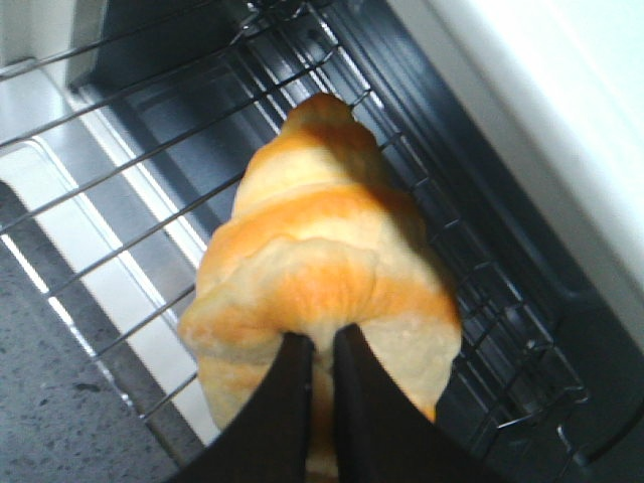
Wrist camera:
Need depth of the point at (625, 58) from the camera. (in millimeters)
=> About 90 mm from the camera.
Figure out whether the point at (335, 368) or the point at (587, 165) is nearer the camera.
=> The point at (587, 165) is closest.
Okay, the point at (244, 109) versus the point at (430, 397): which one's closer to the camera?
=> Should be the point at (430, 397).
